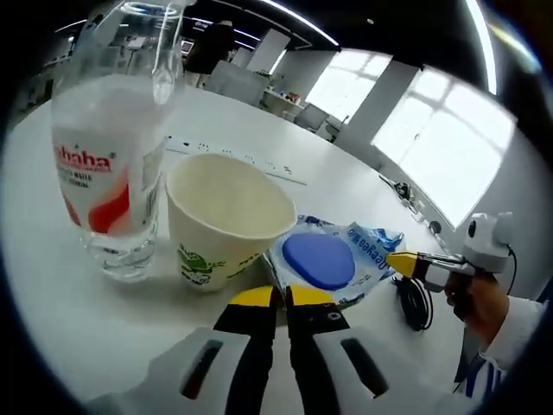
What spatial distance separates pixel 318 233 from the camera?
0.760 ft

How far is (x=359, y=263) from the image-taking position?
22.3cm

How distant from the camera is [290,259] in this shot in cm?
17.2

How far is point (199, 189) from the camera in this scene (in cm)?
10.8

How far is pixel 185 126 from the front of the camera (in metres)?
0.29

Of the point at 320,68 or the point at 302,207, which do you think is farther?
the point at 320,68

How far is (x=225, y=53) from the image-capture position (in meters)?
1.50

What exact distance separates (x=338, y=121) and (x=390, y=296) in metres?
3.43

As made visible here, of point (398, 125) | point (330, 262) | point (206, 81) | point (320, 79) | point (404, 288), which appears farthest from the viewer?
point (320, 79)

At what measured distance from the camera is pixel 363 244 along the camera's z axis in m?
0.25

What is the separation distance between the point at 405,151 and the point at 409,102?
830 millimetres

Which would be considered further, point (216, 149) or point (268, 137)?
point (268, 137)

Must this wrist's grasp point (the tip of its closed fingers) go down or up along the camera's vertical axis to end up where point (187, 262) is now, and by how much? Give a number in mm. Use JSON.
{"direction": "up", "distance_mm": 18}

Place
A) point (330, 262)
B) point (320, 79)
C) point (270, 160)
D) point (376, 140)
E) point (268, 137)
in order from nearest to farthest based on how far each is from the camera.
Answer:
point (330, 262), point (270, 160), point (268, 137), point (376, 140), point (320, 79)

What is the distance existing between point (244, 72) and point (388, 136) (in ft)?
7.03

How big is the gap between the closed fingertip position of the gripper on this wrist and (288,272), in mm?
38

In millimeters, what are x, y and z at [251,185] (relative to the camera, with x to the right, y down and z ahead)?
(-21, -13, 120)

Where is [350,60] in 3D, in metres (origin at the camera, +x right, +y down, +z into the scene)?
(1.506, -3.187, 2.860)

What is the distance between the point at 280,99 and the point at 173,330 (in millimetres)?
3610

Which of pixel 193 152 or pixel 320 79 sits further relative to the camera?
pixel 320 79

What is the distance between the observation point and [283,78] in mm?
5010

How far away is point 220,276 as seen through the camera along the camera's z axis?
0.10 m

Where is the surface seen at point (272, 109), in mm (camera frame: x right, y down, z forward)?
(-180, -1808, 3093)

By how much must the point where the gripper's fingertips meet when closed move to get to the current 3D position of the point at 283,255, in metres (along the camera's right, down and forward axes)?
(0.004, -0.001, 0.050)

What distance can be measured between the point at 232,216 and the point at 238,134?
30.8 centimetres

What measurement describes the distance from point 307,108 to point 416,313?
311.9cm

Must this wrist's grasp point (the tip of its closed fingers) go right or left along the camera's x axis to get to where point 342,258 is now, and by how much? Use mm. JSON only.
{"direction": "right", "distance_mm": 77}
